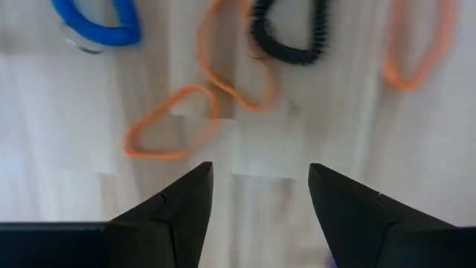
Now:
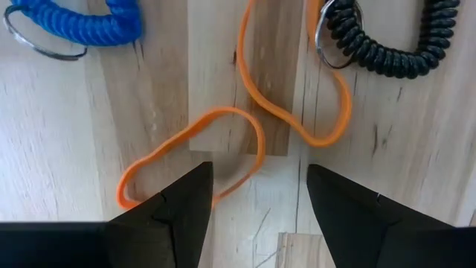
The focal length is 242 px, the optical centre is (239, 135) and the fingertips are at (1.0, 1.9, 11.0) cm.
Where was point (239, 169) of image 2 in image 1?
[203, 128]
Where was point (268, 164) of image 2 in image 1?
[222, 124]
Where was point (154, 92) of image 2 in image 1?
[148, 75]
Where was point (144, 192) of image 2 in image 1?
[142, 146]
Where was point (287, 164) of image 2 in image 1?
[234, 124]
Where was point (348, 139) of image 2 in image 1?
[273, 107]
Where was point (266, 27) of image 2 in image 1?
[217, 35]
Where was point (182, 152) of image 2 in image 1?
[165, 115]
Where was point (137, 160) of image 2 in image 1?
[136, 120]
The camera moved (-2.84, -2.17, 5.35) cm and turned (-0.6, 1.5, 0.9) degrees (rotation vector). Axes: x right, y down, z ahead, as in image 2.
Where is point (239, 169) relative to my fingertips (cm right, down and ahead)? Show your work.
Match in image 1: (203, 128)
Lens distortion: small
Without the rotation = (203, 128) rotated by (0.6, -1.5, -0.9) degrees = (196, 126)
Parallax in x = 196 - 239 = -43 px
Pixels from centre = 196 - 239 = -43 px
Depth = (focal length × move right - pixels from centre × move ahead) / parallax = (242 × (-2.84) - (-43) × 5.35) / (-43) = (-687.28 - (-230.05)) / (-43) = -457.23 / (-43) = 10.6 cm
Right of the camera = (x - centre x) × depth / focal length = (239 - 239) × 10.6 / 242 = 0.0 cm
Down from the camera = (y - centre y) × depth / focal length = (169 - 135) × 10.6 / 242 = 1.5 cm
From the fingertips = (right, down, depth) - fingertips = (0.0, 1.5, 10.6) - (1.0, 1.9, 11.0) = (-1.0, -0.4, -0.4) cm
Is that point where the fingertips would close? yes
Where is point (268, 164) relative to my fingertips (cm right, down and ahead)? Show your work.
Match in image 1: (222, 124)
Lens distortion: small
Without the rotation = (222, 124) rotated by (0.6, -1.5, -0.9) degrees = (215, 122)
Parallax in x = 215 - 268 = -53 px
Pixels from centre = 215 - 239 = -24 px
Depth = (focal length × move right - pixels from centre × move ahead) / parallax = (242 × (-2.84) - (-24) × 5.35) / (-53) = (-687.28 - (-128.4)) / (-53) = -558.88 / (-53) = 10.5 cm
Right of the camera = (x - centre x) × depth / focal length = (268 - 239) × 10.5 / 242 = 1.3 cm
Down from the camera = (y - centre y) × depth / focal length = (164 - 135) × 10.5 / 242 = 1.3 cm
From the fingertips = (right, down, depth) - fingertips = (1.3, 1.3, 10.5) - (1.0, 1.9, 11.0) = (0.3, -0.6, -0.5) cm
Is that point where the fingertips would close? yes
